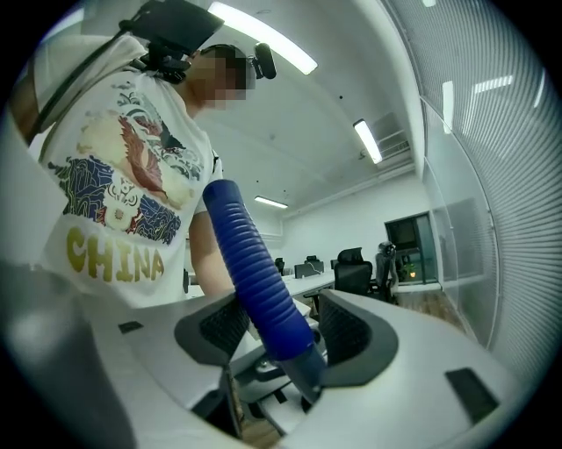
**Between the spot at column 237, row 106 and the spot at column 328, row 115, how far is it, in centimeters?**
173

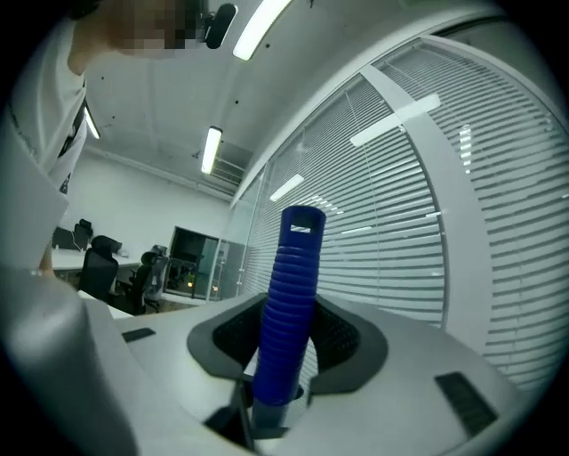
**Between the spot at column 404, row 166 and the spot at column 216, row 220, how far is it, in centimeters?**
393

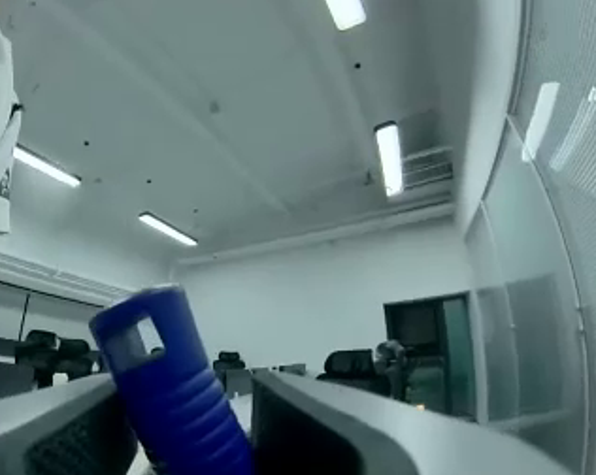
**Between the spot at column 151, row 140 and the spot at column 272, row 81, how far is it, in centimeters?**
153

